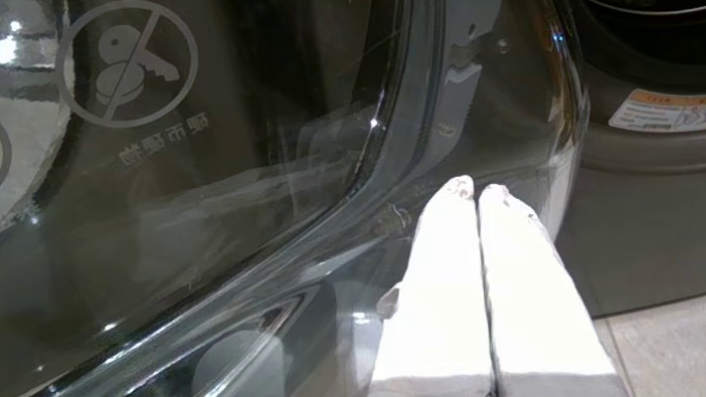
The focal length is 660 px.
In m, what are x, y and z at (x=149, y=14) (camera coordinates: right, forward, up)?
(-0.116, 0.397, 0.105)

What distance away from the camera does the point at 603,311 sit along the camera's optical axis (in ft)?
2.52

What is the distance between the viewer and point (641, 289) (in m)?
0.74

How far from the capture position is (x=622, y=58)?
0.51 metres

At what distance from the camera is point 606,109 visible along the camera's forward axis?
546mm

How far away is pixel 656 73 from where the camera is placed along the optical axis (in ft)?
1.74

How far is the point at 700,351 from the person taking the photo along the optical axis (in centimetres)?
75.7

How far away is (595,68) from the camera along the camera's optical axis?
511 millimetres

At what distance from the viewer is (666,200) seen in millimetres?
606

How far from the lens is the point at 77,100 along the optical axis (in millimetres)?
429
